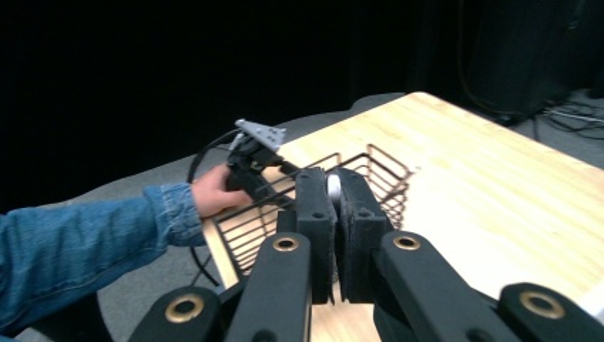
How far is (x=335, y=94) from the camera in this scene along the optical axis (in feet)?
4.954

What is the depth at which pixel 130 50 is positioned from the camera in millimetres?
946

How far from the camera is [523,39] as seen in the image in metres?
1.390

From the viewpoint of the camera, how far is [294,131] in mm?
1538

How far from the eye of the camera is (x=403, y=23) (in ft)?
4.967

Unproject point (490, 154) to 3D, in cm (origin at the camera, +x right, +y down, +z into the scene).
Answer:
(34.1, -3.1, 55.1)

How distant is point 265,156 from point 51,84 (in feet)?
2.668

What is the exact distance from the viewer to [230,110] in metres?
1.241

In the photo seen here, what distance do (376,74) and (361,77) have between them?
111 mm

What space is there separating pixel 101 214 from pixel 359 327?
0.349 metres

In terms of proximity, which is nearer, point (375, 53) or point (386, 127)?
point (386, 127)

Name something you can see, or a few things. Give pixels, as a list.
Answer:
- caddy (356, 171)
- fork (332, 187)

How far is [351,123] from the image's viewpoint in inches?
26.52

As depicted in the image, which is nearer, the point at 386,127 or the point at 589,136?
the point at 386,127

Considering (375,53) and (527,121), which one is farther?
(527,121)

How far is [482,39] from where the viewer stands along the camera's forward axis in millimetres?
1505

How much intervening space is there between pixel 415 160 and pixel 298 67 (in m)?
0.898

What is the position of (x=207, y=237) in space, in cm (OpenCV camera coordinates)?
(-14.0, 9.8, 46.3)
